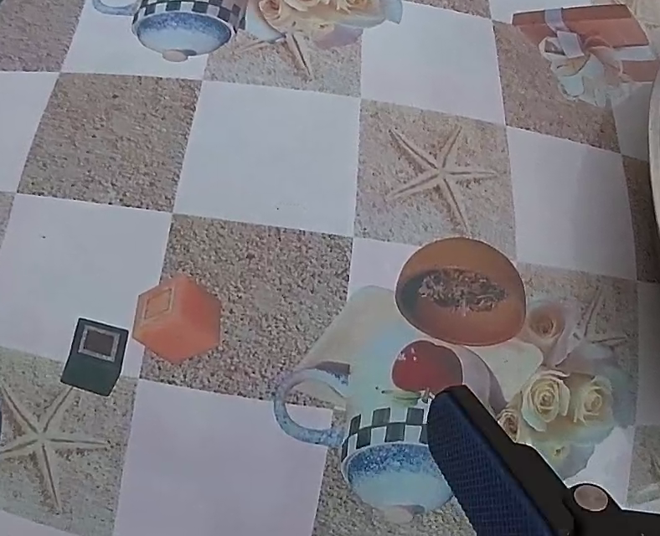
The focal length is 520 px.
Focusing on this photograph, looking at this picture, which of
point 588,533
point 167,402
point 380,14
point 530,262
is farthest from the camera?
point 380,14

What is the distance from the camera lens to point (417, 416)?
0.174m

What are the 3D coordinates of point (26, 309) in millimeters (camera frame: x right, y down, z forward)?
(-109, 17, 164)

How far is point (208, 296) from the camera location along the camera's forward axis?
17.5cm

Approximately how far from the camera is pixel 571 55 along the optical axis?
0.229 m

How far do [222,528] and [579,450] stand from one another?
0.137 metres

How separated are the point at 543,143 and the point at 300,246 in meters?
0.121

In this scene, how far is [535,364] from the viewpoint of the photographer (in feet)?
0.611

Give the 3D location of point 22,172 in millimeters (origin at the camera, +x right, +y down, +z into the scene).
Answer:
(-122, -38, 177)

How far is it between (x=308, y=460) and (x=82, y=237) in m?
0.114

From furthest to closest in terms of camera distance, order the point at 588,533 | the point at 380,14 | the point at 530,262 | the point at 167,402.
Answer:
1. the point at 380,14
2. the point at 530,262
3. the point at 167,402
4. the point at 588,533

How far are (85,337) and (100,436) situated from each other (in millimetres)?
36

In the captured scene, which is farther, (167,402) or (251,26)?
(251,26)

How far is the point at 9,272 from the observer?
0.166 meters

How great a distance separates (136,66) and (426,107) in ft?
0.415

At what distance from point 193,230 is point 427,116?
10.8cm

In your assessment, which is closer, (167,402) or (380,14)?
(167,402)

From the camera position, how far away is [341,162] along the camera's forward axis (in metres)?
0.197

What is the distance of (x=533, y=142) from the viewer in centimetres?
21.2

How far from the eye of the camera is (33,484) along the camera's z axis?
0.148 m

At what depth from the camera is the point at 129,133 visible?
0.188 metres

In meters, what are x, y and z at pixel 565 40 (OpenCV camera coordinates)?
(0.129, -0.112, 0.231)

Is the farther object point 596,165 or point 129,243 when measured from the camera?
point 596,165
